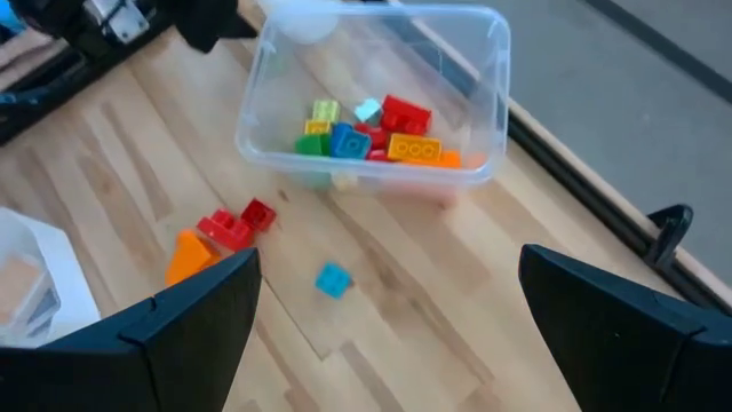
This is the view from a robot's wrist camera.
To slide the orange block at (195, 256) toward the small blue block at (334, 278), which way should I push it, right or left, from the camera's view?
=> Right
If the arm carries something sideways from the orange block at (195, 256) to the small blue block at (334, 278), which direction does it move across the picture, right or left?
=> Right
